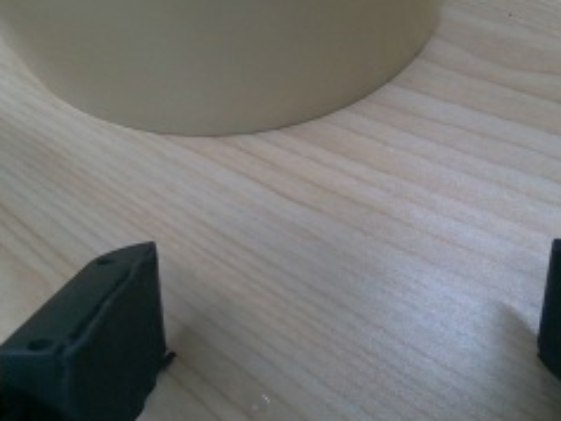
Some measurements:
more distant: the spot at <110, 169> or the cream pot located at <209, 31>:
The spot at <110, 169>.
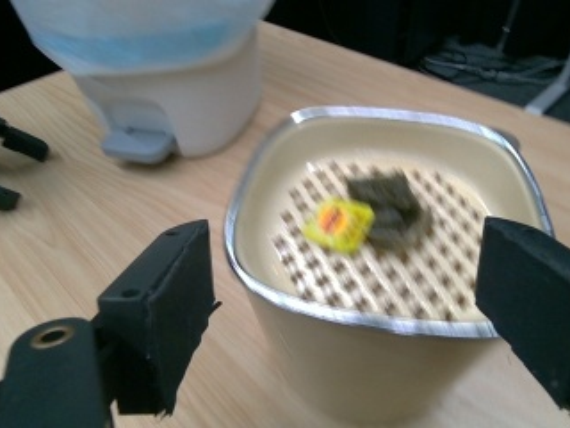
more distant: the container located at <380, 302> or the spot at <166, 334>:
The container located at <380, 302>.
